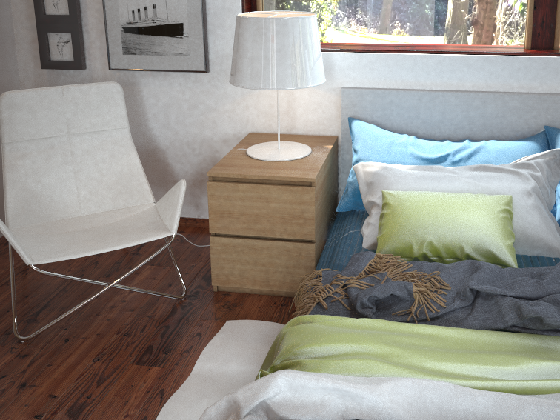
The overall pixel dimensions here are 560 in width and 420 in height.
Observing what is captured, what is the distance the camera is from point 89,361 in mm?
2327

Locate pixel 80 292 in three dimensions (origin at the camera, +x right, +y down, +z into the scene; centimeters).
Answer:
(-81, 33, 277)

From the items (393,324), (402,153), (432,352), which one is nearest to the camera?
(432,352)

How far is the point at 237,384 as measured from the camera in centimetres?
216

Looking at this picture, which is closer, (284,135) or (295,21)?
(295,21)

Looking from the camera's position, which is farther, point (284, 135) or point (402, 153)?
point (284, 135)

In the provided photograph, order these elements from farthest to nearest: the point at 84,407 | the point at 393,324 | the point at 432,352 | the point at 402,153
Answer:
the point at 402,153
the point at 84,407
the point at 393,324
the point at 432,352

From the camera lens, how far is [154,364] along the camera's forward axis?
2297mm

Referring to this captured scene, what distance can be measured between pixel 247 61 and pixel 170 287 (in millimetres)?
994

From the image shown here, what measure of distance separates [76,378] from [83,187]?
87 cm

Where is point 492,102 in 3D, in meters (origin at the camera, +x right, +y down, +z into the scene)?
(0.93, -0.47, 2.76)

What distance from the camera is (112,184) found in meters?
2.84

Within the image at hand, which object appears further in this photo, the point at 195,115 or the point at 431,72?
the point at 195,115

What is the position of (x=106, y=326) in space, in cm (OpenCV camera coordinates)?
(-64, 42, 253)

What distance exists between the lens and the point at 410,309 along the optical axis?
1869mm

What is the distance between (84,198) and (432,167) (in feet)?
4.78

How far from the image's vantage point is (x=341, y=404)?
149 cm

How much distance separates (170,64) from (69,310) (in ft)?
3.87

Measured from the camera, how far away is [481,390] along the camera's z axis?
1.49 m

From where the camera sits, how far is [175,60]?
9.94 ft

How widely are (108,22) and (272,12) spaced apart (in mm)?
850

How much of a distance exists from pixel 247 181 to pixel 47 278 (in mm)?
1013

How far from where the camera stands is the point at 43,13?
10.1 ft
